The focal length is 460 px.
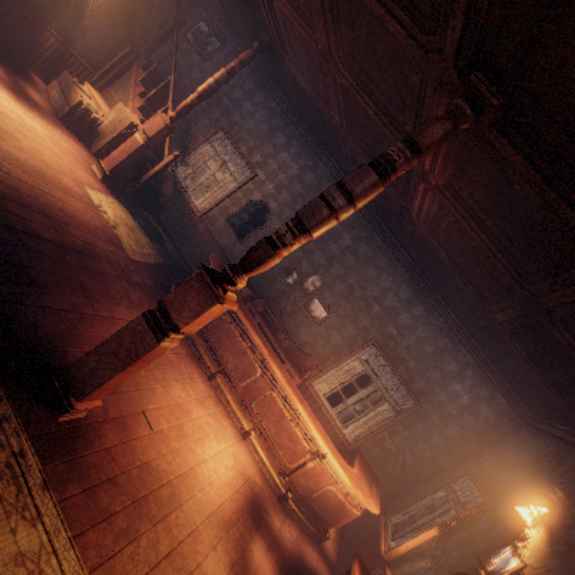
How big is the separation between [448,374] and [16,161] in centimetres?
814

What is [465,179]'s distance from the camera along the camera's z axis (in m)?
4.66

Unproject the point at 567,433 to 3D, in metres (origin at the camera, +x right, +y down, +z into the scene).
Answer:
(3.94, 2.11, 7.05)

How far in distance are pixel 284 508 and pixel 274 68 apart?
321 inches

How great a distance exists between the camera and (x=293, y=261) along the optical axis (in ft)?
33.0

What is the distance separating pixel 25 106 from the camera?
7.07 metres

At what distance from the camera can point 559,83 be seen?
2719 mm

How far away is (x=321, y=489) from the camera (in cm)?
660

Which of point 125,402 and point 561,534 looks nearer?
point 125,402

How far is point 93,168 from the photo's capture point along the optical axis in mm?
8335

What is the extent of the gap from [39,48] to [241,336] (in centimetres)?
682

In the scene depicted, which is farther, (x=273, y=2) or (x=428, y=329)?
(x=428, y=329)

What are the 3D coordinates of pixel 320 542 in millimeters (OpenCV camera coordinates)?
(460, 3850, 6934)

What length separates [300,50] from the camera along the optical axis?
22.7 ft

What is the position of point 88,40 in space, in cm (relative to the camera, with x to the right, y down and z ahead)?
(-405, -497, 894)

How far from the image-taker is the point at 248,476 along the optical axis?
6.10 meters

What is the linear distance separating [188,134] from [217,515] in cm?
892

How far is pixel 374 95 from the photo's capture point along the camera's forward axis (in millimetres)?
5353

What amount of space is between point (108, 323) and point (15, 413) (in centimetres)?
217

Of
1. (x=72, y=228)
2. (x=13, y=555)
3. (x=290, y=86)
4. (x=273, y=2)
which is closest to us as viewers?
(x=13, y=555)

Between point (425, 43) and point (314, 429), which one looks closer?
point (425, 43)

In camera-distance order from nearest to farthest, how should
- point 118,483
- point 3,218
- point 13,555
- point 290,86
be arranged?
point 13,555
point 118,483
point 3,218
point 290,86

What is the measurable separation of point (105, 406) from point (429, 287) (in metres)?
6.99
